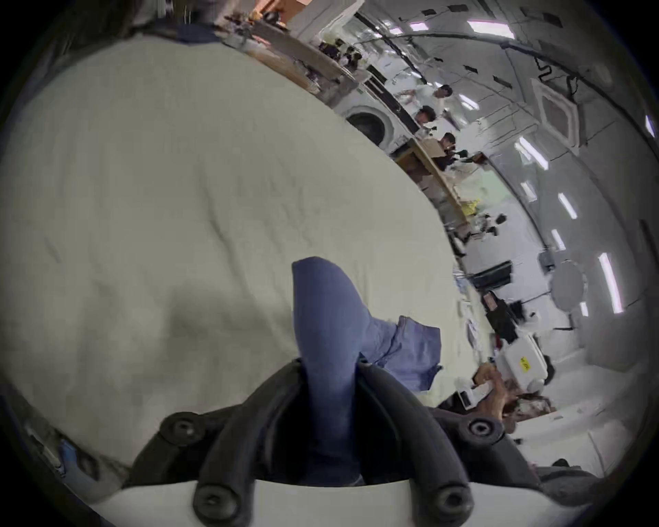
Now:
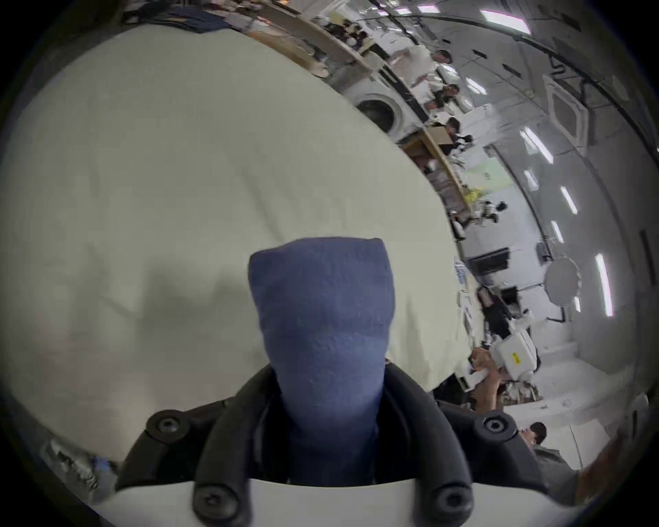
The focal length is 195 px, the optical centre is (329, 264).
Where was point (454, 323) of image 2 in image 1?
[456, 334]
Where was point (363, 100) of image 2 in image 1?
[352, 113]
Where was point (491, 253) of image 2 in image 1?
[493, 267]
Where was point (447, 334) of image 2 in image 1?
[446, 345]
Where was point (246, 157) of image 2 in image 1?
[198, 136]
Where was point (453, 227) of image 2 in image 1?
[452, 243]
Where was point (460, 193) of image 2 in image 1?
[458, 207]
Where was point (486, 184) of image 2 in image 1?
[484, 199]
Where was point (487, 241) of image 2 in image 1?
[488, 255]
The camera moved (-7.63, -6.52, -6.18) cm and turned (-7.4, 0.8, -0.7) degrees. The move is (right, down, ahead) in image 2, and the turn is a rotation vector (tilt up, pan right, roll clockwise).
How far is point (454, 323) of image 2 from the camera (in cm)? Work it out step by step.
In image 1: (456, 334)
Lens distortion: too large to triangulate
Depth ≈ 70.4 cm
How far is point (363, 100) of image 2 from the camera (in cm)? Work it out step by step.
In image 1: (352, 113)
Lens distortion: too large to triangulate
Depth ≈ 103.1 cm
